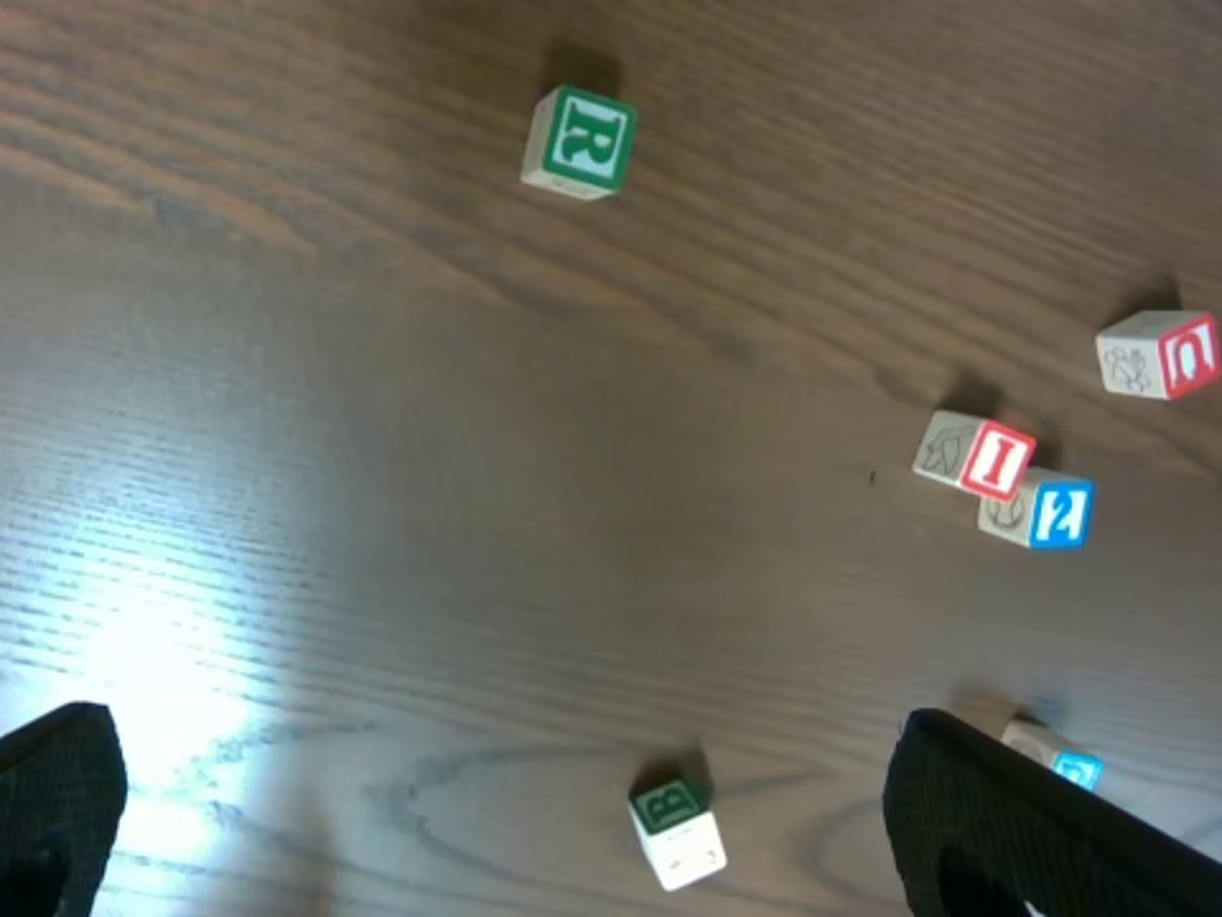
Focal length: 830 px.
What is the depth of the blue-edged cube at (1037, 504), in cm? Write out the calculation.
Actual span ≈ 3.3 cm
Endpoints: (1029, 545), (1044, 470)
Span in pixels = √((1044 − 1029)² + (545 − 470)²) = 76 px
Distance = focal length × actual span / span in pixels = 830 × 3.3 / 76 = 36.0 cm
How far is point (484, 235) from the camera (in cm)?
31.5
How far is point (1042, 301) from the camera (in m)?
0.372
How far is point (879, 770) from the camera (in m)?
0.409
